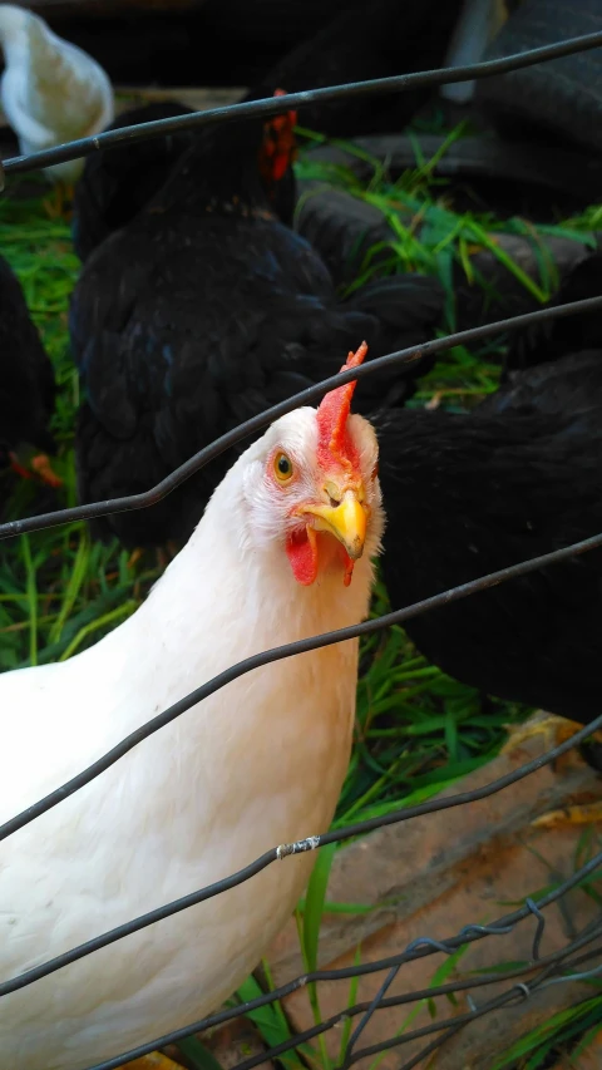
- Which one is deeper in the image, the black chicken at column 213, row 325 or the spot at column 257, row 489?
- The black chicken at column 213, row 325.
- The spot at column 84, row 823 vs the spot at column 102, row 195, which is nearer the lens?
- The spot at column 84, row 823.
- Distance of the spot at column 301, row 706 from the lens (centimeters)?
- 45.0 cm.
